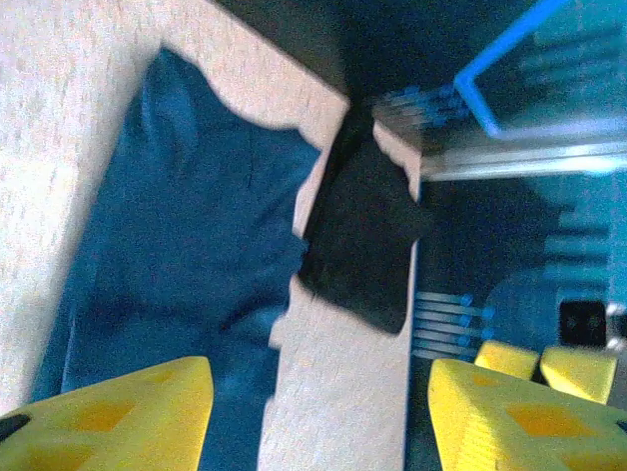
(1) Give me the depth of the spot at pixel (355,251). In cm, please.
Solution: Approximately 49.5 cm.
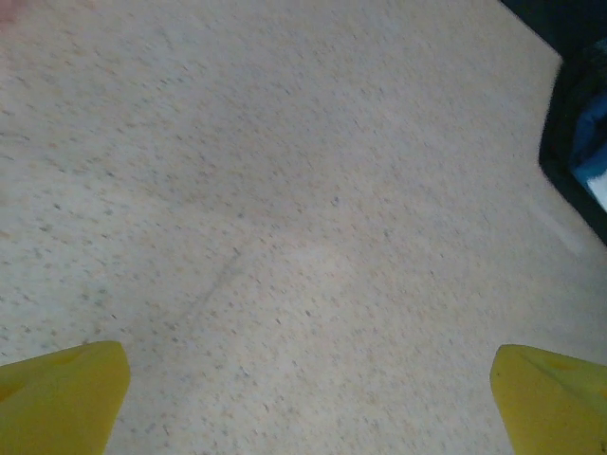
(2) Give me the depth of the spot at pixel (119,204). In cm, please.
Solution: Approximately 24.5 cm.
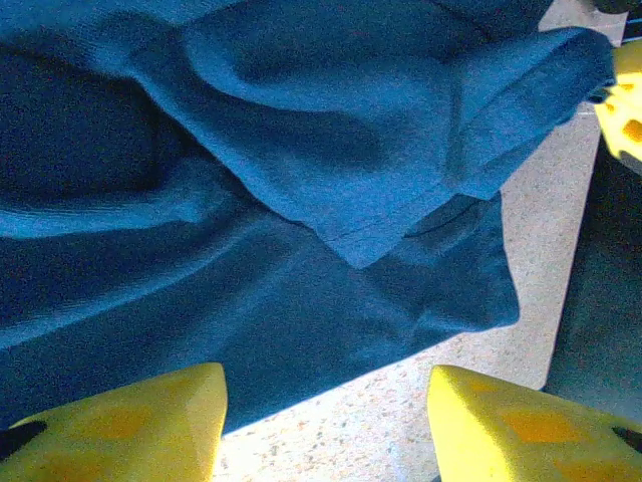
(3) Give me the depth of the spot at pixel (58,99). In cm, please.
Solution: Approximately 9.7 cm.
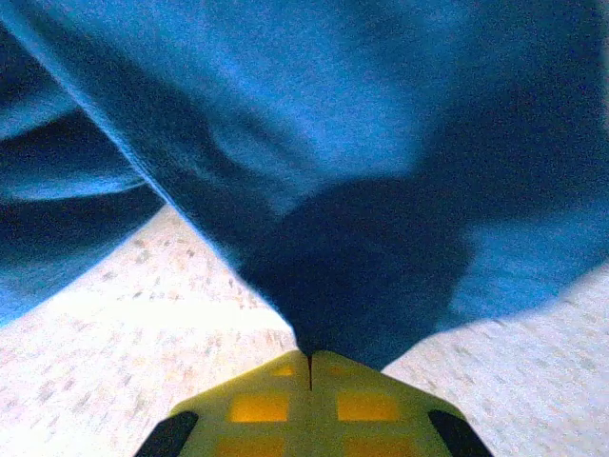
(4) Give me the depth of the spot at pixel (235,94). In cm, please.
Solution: Approximately 8.7 cm.
